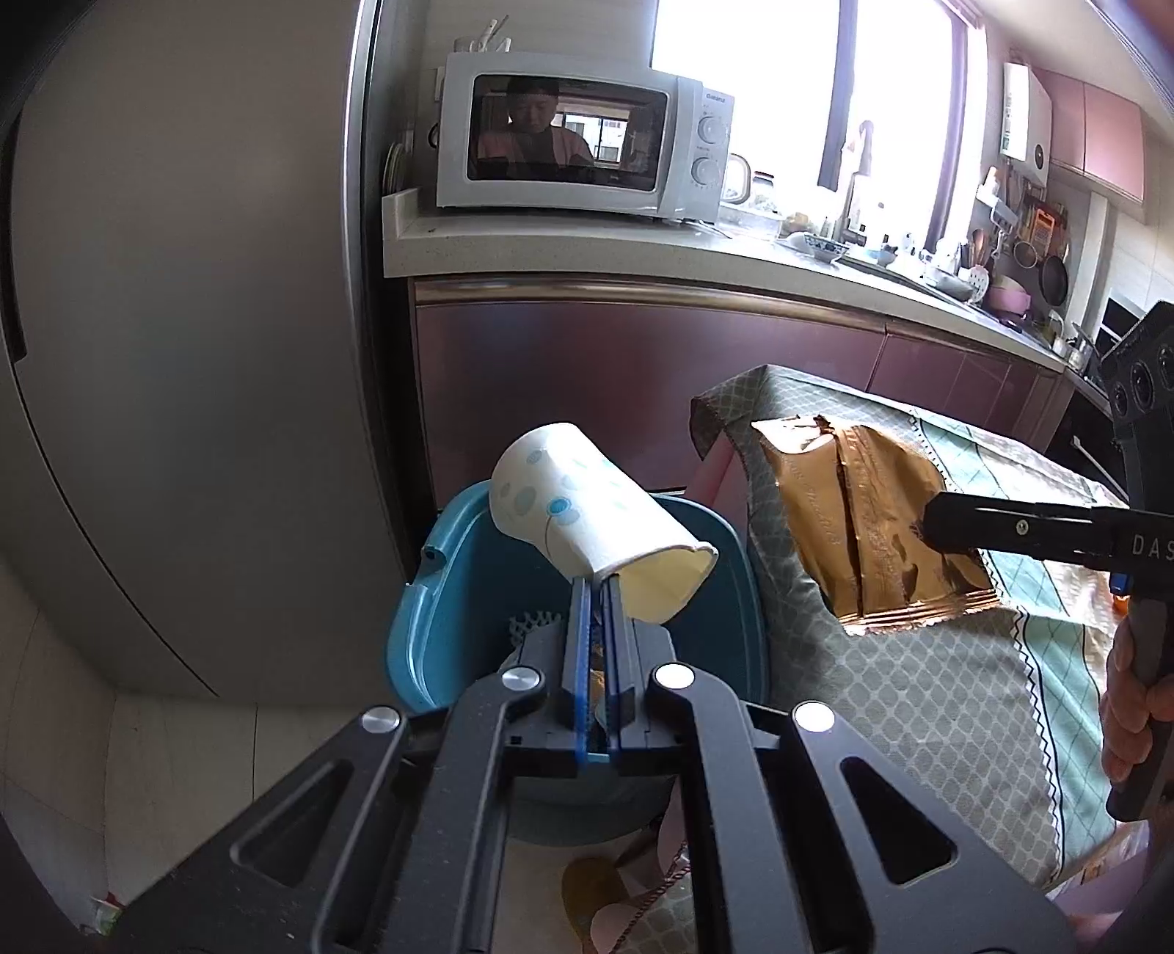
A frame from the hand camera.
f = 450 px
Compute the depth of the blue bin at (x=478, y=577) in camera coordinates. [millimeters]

308mm

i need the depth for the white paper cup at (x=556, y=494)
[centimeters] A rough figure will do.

15cm

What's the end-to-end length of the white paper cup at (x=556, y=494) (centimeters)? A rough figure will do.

9cm

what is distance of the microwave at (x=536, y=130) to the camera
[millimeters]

492mm

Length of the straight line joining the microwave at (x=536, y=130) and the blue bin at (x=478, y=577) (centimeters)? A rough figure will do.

58cm

